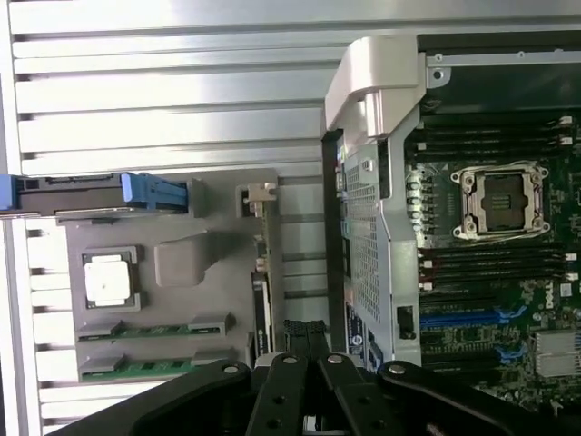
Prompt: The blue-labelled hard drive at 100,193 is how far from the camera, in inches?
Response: 8.5 in.

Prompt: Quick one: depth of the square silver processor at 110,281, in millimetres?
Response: 350 mm.

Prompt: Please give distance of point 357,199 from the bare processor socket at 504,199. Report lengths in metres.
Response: 0.182 m.

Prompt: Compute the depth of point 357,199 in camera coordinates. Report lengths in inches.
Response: 11.1 in.

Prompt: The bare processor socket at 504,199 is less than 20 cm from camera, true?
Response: No.

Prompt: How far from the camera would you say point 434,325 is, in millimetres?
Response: 360 mm.

